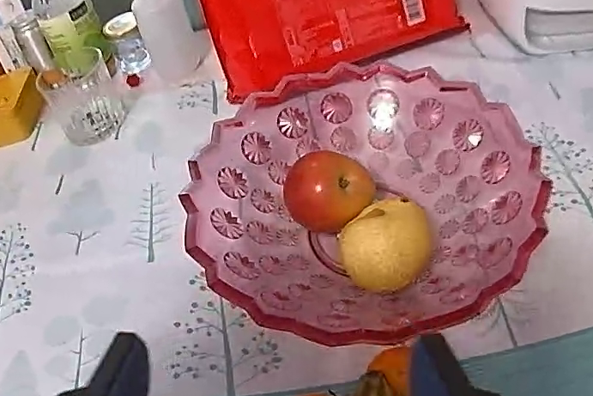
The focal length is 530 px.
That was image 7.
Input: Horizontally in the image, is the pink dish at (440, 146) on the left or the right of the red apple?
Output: right
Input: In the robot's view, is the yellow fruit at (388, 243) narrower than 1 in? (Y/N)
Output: N
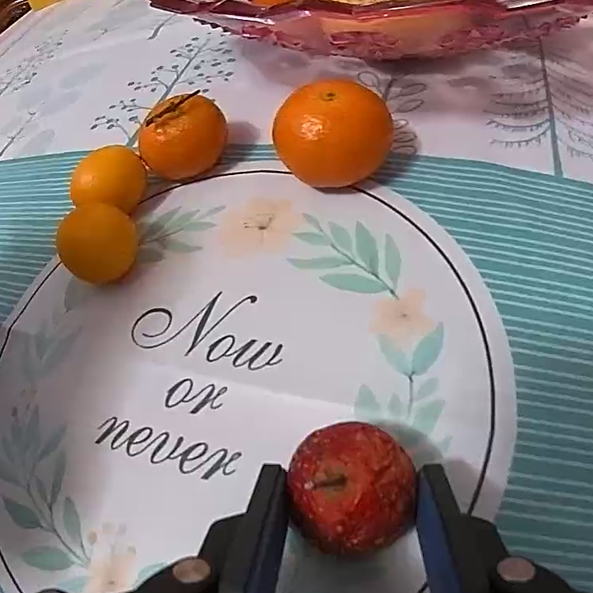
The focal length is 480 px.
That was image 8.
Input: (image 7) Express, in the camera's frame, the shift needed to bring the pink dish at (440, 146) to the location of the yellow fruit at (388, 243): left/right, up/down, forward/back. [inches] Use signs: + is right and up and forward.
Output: -2.7, -3.0, -3.7
